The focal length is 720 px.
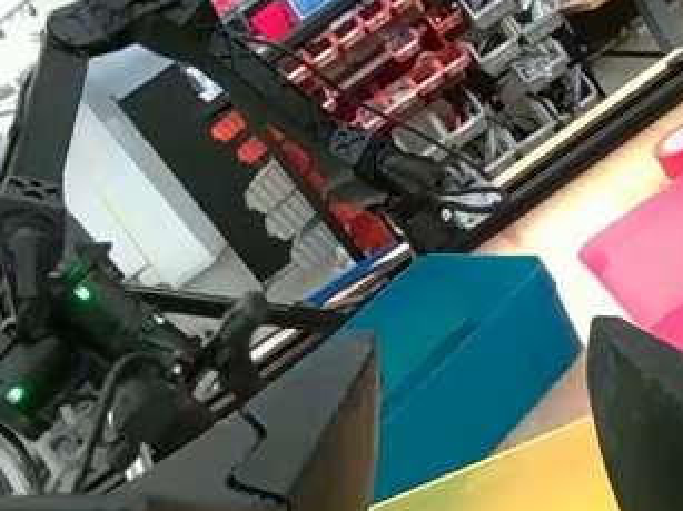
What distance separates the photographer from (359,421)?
84mm

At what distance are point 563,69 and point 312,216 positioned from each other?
3.813ft

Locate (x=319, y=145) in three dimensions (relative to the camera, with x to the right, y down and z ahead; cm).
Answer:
(-2.0, -10.9, 71.2)

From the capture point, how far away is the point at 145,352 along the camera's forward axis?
1.885ft

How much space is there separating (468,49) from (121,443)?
78.95 inches

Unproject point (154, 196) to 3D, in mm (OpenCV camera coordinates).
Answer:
(-1083, -351, 4357)

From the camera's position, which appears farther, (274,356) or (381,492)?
(274,356)

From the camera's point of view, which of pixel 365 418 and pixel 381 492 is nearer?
pixel 365 418

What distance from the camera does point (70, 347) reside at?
0.577 metres

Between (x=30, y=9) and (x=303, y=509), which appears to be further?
(x=30, y=9)

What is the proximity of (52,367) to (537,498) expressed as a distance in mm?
393

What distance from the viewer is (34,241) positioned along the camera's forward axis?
55.7cm

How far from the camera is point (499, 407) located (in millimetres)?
432

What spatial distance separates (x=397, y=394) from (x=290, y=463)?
54.2 cm

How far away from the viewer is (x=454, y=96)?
94.23 inches

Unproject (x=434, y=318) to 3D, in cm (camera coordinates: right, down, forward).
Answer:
(8.0, 5.3, 60.6)

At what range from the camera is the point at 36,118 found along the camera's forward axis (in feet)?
1.944

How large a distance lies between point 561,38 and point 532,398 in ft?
7.200

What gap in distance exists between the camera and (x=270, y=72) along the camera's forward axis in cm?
69.9

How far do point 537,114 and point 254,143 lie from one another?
45.63 inches

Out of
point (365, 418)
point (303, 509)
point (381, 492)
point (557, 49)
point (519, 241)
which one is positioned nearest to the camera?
point (303, 509)

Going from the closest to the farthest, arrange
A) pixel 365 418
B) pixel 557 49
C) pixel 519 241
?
pixel 365 418 < pixel 519 241 < pixel 557 49

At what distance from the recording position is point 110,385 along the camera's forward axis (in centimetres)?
55.4
